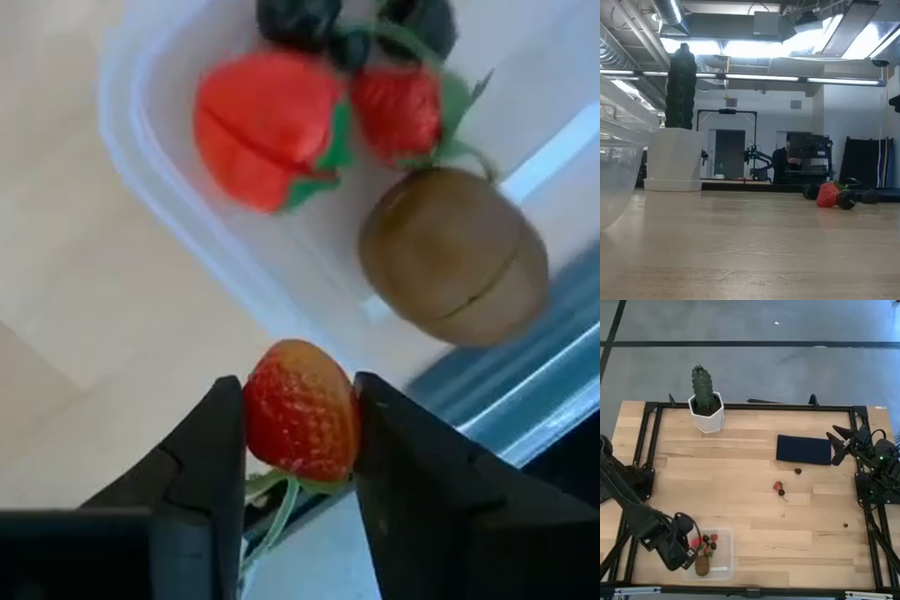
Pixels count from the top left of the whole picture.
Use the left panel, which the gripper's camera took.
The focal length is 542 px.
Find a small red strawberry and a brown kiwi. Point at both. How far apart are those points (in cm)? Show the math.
Small red strawberry: at (299, 408), depth ≈ 9.0 cm
Brown kiwi: at (454, 252), depth ≈ 16.7 cm
Difference in the image plane ≈ 6.7 cm
Depth difference = 16.7 - 9.0 = 7.7 cm
Total distance = √(difference in the image plane² + depth difference²) = √(6.7² + 7.7²) = 10.2 cm
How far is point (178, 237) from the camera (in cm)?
19.4
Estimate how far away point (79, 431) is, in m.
0.22
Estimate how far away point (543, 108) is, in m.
0.20
